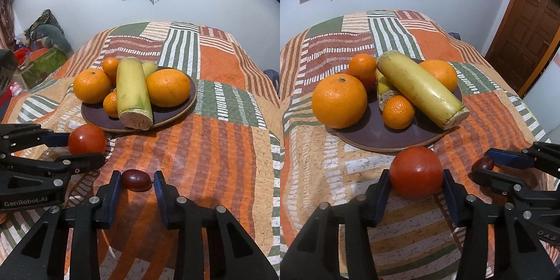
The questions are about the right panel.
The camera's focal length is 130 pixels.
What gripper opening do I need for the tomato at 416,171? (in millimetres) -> Approx. 43 millimetres
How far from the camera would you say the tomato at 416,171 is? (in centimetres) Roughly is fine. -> Approx. 9 centimetres
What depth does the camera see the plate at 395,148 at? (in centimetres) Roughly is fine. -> Approx. 13 centimetres
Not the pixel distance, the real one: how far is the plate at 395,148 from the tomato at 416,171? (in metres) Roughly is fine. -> Approx. 0.04 metres
